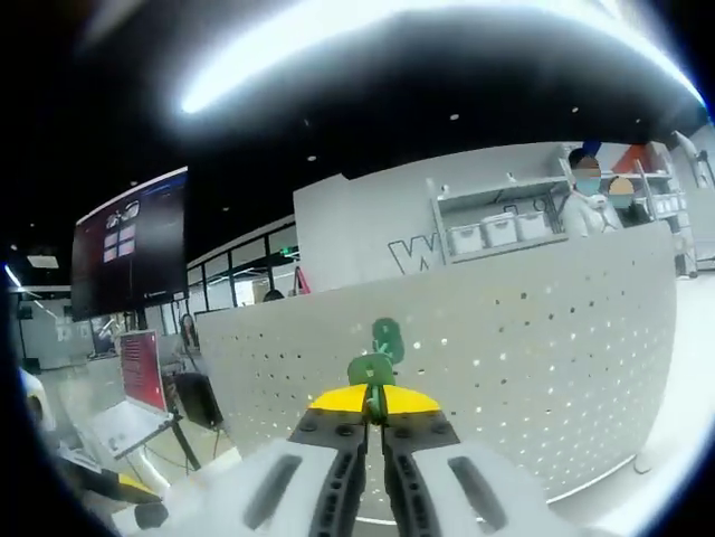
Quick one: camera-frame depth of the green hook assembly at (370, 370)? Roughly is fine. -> Approximately 12 cm.
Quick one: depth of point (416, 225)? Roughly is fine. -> Approximately 268 cm.
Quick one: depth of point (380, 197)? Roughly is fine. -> Approximately 281 cm.
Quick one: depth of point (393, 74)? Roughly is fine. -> Approximately 145 cm.
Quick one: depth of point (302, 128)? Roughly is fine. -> Approximately 195 cm.
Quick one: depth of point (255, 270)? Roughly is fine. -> Approximately 401 cm.
